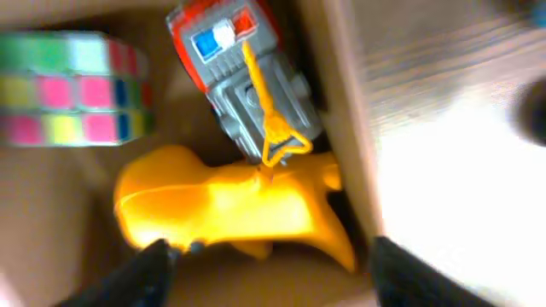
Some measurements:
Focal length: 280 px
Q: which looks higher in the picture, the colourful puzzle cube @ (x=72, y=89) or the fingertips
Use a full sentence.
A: The colourful puzzle cube @ (x=72, y=89) is higher in the picture.
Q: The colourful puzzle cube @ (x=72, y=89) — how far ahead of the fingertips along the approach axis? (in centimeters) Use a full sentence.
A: Along the gripper's pointing direction, the colourful puzzle cube @ (x=72, y=89) lies ahead of the fingertips by 7.3 centimeters.
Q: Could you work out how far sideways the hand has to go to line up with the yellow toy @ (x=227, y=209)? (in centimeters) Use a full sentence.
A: With respect to the gripper tips, the lateral displacement of the yellow toy @ (x=227, y=209) is 2.6 centimeters to the left.
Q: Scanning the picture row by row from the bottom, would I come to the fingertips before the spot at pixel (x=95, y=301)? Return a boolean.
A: False.
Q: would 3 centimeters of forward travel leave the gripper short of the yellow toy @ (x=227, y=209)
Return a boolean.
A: true
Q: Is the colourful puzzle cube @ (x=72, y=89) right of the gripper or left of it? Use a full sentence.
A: To center on the colourful puzzle cube @ (x=72, y=89), the arm must translate left.
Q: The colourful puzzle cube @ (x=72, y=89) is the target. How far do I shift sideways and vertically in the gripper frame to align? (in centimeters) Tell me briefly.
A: You'd move 10.5 centimeters to the left and 3.9 centimeters up.
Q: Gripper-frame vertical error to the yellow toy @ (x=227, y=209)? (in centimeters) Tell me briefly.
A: Shift 2.5 centimeters down.
